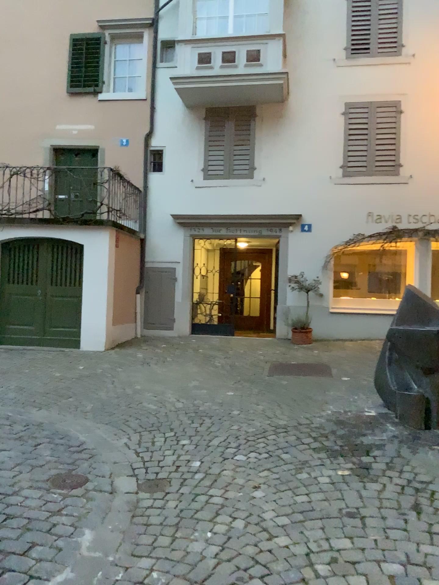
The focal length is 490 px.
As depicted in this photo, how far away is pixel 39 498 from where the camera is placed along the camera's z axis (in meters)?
2.96

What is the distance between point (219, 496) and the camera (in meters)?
3.02

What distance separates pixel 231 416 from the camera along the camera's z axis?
4656 mm

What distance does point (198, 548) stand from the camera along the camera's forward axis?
2.45m

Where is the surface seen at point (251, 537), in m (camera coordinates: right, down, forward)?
(0.17, 1.30, 2.52)

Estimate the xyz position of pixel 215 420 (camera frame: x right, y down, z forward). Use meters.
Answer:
(-0.03, 1.26, 4.55)

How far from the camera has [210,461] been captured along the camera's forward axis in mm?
3582

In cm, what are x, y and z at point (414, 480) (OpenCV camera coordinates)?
(124, 124, 310)

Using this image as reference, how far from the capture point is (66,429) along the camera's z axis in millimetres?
4324

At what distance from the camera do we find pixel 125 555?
7.90ft

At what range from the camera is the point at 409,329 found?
4164mm

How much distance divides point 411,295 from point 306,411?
1.51 meters

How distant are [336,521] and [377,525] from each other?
8.3 inches

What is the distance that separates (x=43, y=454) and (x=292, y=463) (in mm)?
1881

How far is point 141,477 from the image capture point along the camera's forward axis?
3.35 metres
